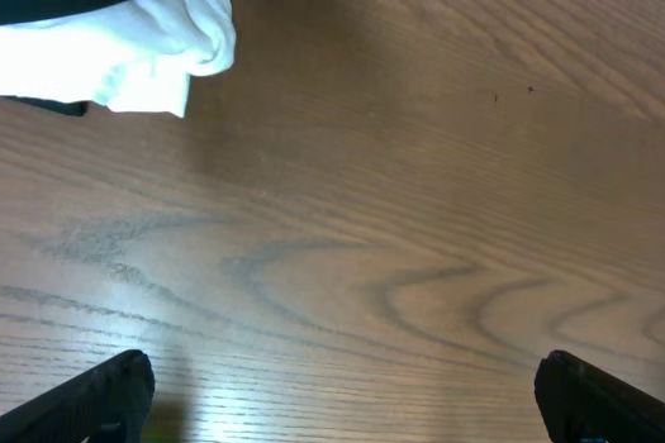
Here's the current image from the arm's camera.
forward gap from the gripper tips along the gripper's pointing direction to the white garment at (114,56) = 6.0 in.
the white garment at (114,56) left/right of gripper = Left.
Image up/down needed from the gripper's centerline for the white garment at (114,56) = Up.
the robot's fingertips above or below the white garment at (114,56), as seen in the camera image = Below.
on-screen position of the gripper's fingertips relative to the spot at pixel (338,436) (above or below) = Above.
